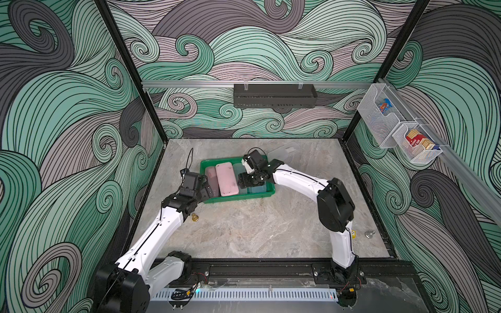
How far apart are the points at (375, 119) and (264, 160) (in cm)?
58.2
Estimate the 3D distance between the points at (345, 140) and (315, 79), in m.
0.51
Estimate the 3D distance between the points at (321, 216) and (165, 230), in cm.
42.8
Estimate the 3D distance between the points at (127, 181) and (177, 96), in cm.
50.6
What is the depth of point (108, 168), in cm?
77.1
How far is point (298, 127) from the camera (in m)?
1.22
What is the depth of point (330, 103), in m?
1.08
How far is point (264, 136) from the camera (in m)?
1.26
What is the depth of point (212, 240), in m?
0.84
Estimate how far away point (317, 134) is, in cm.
126.4
